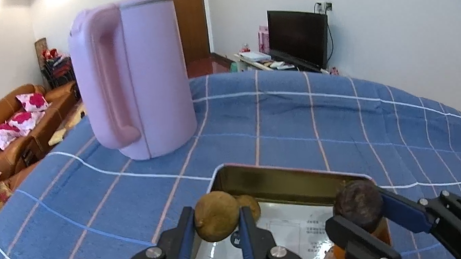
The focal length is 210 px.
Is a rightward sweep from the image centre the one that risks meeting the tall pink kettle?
No
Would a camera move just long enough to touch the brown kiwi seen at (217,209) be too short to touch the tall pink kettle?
Yes
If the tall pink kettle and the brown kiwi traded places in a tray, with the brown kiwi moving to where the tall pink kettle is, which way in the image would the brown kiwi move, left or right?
Left
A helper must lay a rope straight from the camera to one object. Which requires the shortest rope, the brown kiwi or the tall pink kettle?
The brown kiwi
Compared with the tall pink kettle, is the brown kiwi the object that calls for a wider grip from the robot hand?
No
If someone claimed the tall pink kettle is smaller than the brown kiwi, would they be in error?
Yes
